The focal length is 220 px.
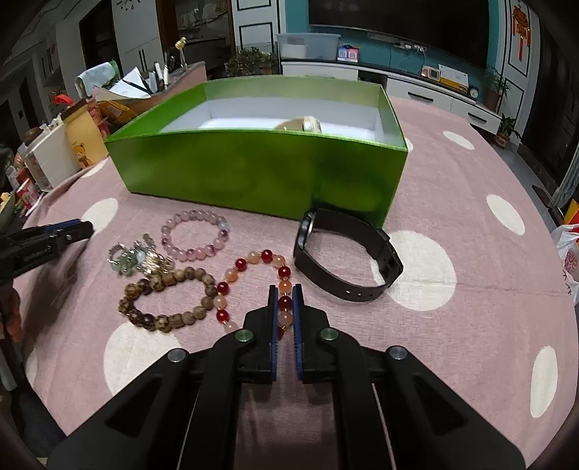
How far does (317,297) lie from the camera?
13.2 centimetres

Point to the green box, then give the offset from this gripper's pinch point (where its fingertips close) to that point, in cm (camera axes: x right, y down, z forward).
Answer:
(253,170), offset (-2.3, -8.0, 1.6)

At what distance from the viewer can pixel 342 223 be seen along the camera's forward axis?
0.504 ft

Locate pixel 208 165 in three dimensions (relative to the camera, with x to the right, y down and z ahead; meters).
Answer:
(-0.058, -0.051, 0.152)

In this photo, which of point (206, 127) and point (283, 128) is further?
point (206, 127)

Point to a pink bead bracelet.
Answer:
(197, 235)

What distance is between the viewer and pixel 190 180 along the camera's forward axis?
171 millimetres

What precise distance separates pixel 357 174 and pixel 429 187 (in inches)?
5.23

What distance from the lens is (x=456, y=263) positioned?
138mm

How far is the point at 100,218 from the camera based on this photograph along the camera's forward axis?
0.633 ft

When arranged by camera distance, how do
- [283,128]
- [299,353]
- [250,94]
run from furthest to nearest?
1. [250,94]
2. [283,128]
3. [299,353]

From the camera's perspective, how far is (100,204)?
210 mm

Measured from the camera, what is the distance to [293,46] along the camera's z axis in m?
1.260

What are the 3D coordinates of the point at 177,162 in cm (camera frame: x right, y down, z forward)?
(-8.8, -5.8, 15.7)

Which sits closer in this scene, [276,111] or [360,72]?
[276,111]

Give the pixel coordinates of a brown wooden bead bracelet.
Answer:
(167, 300)

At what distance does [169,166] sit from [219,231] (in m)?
0.072

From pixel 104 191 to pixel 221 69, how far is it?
3.828 metres

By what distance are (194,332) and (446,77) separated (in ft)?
7.726

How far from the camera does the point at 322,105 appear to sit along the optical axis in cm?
27.3

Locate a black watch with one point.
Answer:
(344, 250)
